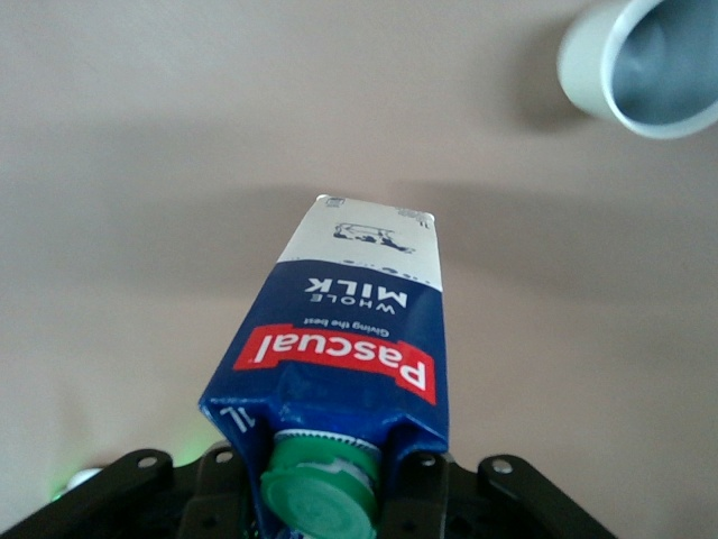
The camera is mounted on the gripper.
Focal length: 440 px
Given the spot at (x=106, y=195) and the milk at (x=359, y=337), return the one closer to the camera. In this photo, of the spot at (x=106, y=195) and the milk at (x=359, y=337), the one closer to the camera is the milk at (x=359, y=337).
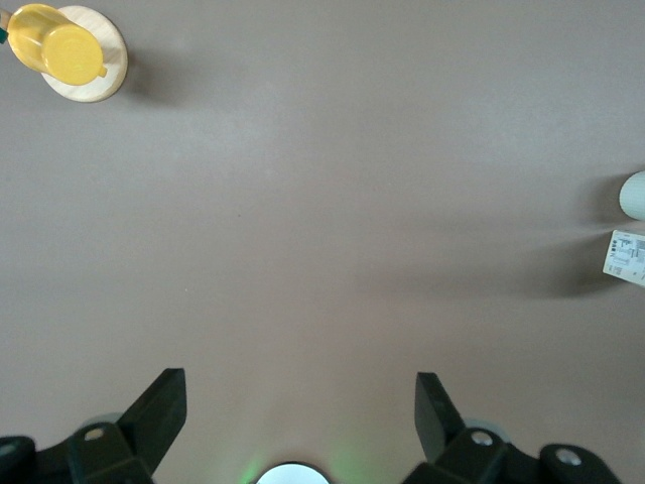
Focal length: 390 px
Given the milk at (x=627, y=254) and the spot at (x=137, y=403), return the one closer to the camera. In this photo, of the milk at (x=627, y=254) and the spot at (x=137, y=403), the one closer to the camera is the spot at (x=137, y=403).
